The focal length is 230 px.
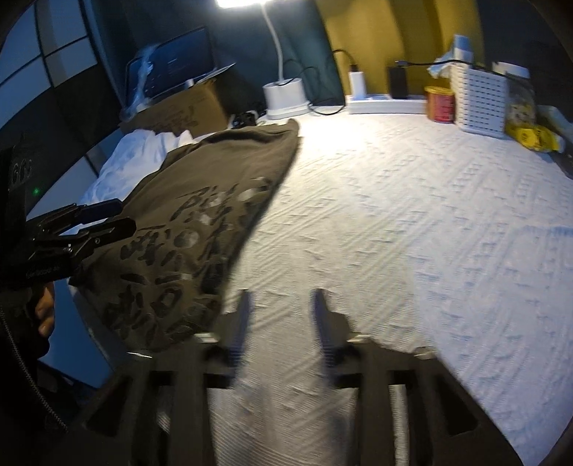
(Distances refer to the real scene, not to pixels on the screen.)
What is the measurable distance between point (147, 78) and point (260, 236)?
20.00 inches

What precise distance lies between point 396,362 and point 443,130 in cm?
37.3

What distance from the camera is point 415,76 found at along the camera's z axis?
0.322 metres

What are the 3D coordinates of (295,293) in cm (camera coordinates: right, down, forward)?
(0.6, 4.3, 15.8)

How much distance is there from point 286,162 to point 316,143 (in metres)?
0.081

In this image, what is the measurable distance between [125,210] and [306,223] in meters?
0.248

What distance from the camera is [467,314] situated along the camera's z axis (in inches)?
4.22

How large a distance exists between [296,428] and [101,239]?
189 mm

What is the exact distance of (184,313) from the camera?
14.4cm

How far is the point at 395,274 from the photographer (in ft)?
0.484

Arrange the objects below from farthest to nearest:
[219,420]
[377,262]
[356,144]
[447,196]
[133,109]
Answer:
[133,109], [356,144], [447,196], [377,262], [219,420]

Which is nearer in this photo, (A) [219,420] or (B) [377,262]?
(A) [219,420]

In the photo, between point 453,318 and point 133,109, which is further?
point 133,109

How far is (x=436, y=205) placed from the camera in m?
0.180

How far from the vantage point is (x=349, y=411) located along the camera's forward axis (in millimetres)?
93

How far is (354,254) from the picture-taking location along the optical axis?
0.555 ft

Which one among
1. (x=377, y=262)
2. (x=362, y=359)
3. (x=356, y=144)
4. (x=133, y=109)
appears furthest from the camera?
(x=133, y=109)

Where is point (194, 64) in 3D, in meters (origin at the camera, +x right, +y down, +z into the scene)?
(-0.202, -0.375, 0.371)

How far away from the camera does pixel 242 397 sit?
11.1 cm

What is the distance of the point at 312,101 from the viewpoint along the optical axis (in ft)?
1.554

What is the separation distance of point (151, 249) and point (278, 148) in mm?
201

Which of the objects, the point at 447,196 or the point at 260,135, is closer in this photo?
the point at 447,196

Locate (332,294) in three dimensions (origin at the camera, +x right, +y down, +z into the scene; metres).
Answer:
(0.032, 0.042, 0.151)
